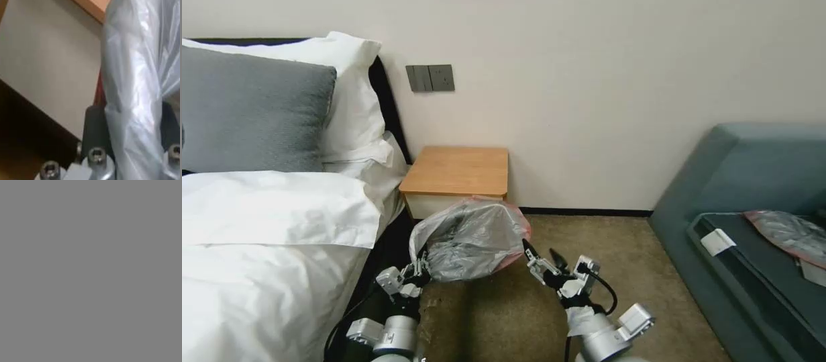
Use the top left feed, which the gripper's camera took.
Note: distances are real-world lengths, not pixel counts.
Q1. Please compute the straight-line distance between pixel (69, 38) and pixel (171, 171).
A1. 315 mm

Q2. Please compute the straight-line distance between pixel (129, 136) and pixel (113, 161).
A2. 11 mm

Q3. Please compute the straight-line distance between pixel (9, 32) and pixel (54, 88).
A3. 99 mm

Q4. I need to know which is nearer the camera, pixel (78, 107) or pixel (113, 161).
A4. pixel (113, 161)

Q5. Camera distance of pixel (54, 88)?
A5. 420 mm

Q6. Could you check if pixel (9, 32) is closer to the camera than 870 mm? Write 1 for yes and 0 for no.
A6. 1

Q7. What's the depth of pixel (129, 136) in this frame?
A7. 103 mm

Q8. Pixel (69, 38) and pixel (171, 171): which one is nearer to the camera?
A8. pixel (171, 171)

